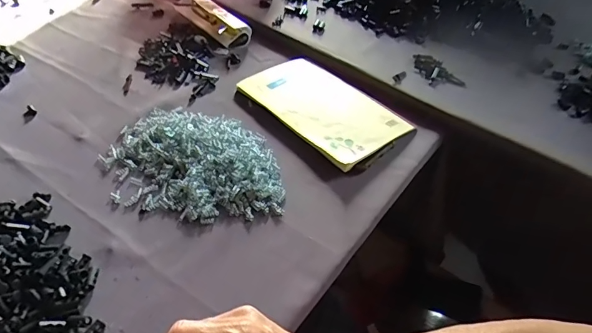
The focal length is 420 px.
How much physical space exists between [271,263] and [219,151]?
14.3 cm

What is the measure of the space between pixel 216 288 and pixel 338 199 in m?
0.16

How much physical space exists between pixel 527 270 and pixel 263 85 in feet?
1.77

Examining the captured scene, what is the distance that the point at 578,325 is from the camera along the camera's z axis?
33.5cm

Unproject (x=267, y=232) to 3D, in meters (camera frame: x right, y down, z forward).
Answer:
(-0.028, 0.066, 0.422)

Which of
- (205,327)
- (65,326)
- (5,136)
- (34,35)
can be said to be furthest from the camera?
(34,35)

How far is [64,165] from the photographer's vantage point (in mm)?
462

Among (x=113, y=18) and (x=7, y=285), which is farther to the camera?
(x=113, y=18)

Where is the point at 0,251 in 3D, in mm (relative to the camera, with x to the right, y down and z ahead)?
(-249, 72, 361)

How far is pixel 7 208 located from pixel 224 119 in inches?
9.41

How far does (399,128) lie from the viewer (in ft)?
1.80

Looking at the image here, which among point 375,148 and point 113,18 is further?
point 113,18

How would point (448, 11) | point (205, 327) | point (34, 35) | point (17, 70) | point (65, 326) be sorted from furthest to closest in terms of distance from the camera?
point (448, 11) → point (34, 35) → point (17, 70) → point (65, 326) → point (205, 327)

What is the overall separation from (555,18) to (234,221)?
2.483ft

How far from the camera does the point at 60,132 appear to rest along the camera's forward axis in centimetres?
49.7

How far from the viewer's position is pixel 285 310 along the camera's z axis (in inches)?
14.27

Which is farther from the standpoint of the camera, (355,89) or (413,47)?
(413,47)

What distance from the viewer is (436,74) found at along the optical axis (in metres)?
0.61

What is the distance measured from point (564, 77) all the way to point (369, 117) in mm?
361

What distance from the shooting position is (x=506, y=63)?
0.66 m

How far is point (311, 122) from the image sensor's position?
20.71 inches

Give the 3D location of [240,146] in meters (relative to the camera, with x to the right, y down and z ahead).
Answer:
(-0.063, -0.023, 0.478)

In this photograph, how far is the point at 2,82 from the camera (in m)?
0.56
